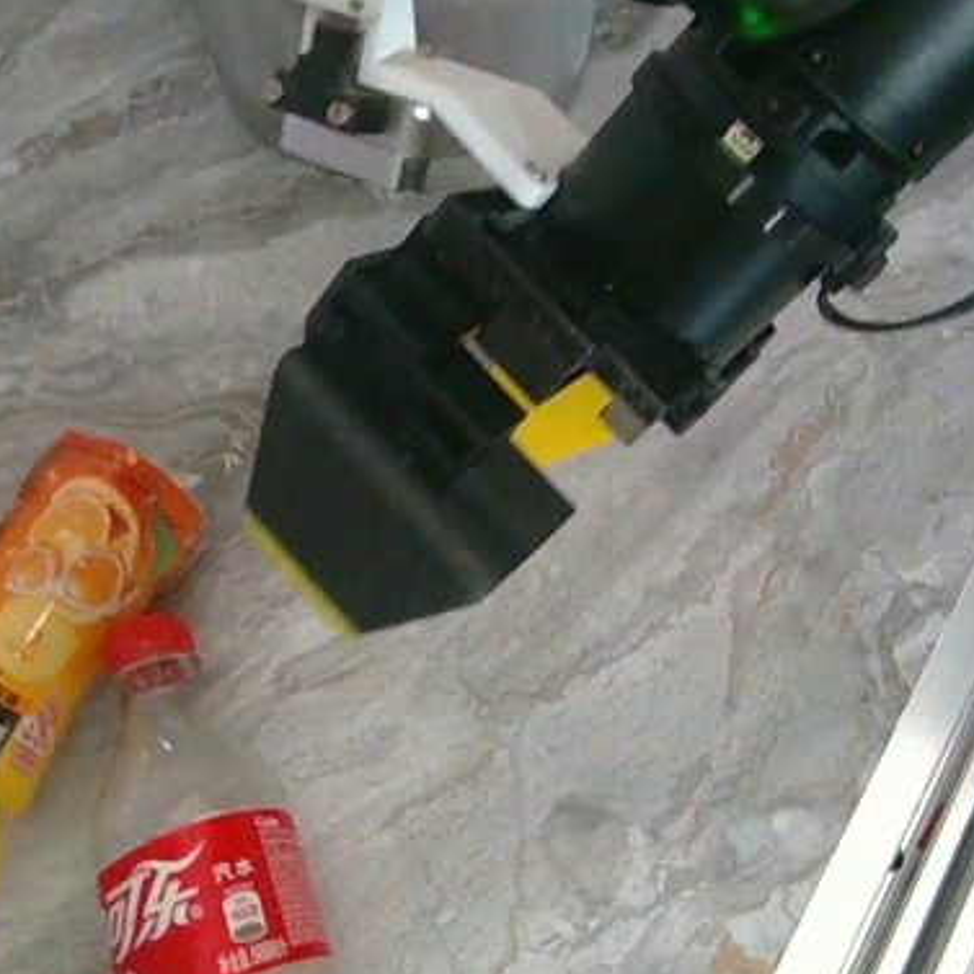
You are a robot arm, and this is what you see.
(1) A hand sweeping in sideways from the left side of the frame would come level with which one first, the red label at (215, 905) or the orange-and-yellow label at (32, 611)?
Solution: The orange-and-yellow label
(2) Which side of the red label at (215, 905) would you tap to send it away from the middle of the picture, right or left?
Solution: Right
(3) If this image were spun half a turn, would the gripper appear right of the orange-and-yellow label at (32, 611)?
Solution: No
